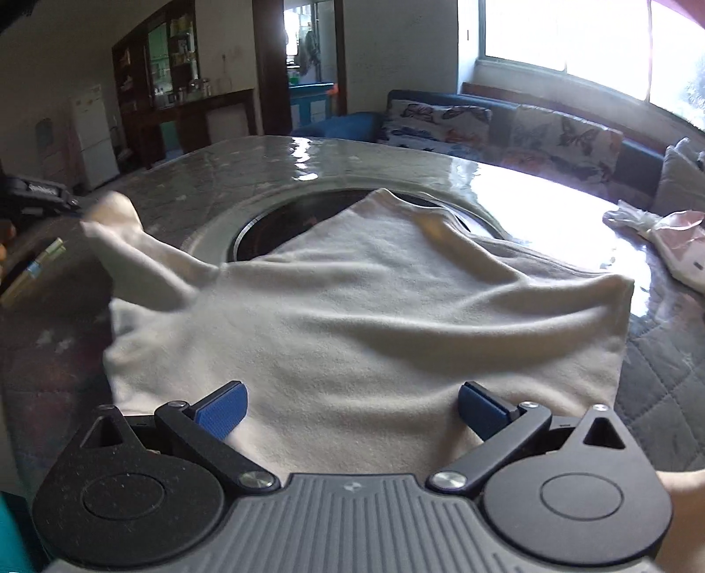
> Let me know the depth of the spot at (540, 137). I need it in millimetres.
1321
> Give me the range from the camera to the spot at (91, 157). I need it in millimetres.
2915
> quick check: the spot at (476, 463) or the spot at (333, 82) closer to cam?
spot at (476, 463)
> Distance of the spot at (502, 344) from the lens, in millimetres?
172
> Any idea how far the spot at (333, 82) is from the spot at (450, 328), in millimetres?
4367
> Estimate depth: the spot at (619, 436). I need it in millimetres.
58
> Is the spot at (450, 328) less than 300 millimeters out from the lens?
Yes
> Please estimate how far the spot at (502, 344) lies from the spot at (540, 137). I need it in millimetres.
1699
